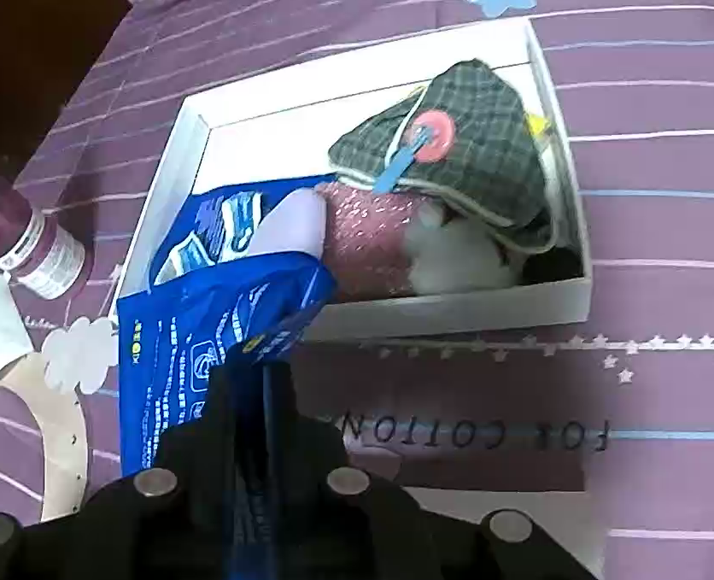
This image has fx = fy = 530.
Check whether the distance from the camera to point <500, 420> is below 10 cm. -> no
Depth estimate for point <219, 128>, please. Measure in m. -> I'd estimate 0.407 m.
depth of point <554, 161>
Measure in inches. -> That's 10.8 in.
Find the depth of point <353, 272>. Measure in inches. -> Around 10.7 in.
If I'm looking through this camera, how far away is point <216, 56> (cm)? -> Around 48.1 cm.
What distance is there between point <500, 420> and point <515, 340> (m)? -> 0.040 m or so.
